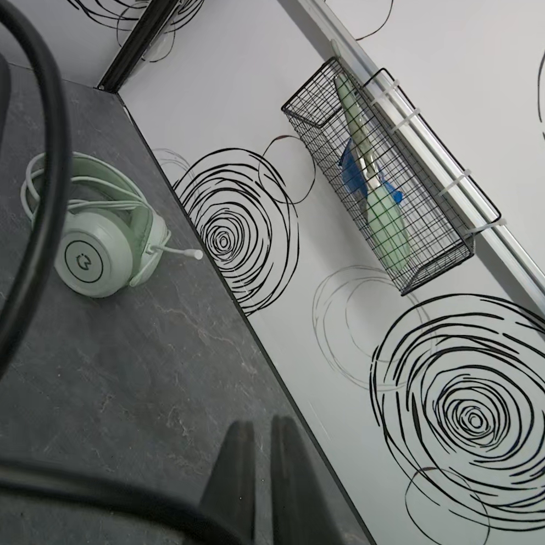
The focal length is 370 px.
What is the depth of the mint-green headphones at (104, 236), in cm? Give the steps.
Actual size ≈ 14.8 cm
Edge pixels: (62, 279), (144, 198)
Size in pixels = √((144 - 62)² + (279 - 198)²) = 115 px
Depth = focal length · actual size / size in pixels = 370 · 14.8 / 115 = 47.6 cm
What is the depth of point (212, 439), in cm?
49.0
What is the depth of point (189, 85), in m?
0.786
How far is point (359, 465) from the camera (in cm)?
63.6
